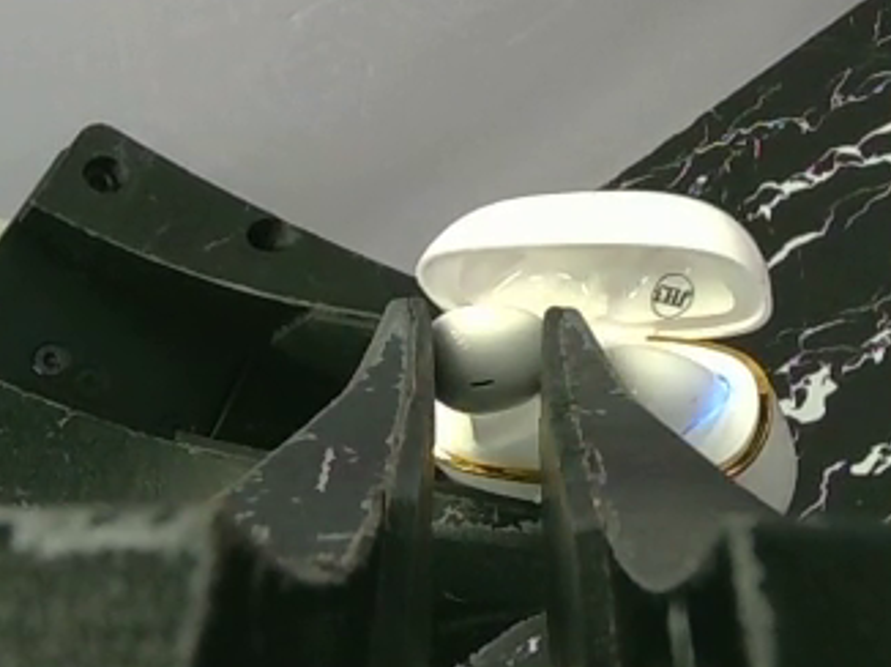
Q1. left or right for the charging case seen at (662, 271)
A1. right

